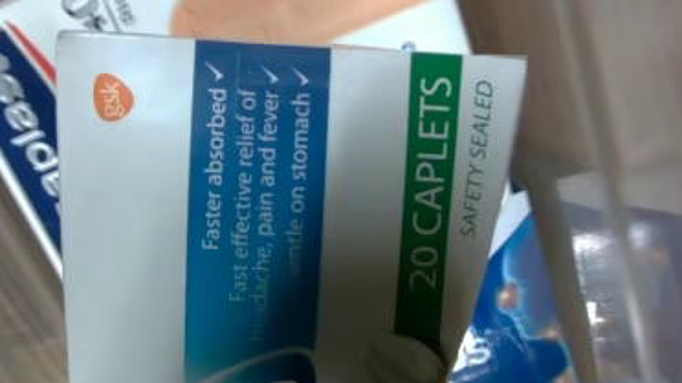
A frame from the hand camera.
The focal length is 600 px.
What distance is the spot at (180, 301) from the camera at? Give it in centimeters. 6.7 centimeters
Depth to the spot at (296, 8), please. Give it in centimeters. 11.3 centimeters
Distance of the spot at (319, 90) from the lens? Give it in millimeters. 65 millimeters
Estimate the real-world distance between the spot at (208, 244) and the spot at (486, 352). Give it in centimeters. 10.1 centimeters
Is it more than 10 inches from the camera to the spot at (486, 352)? No
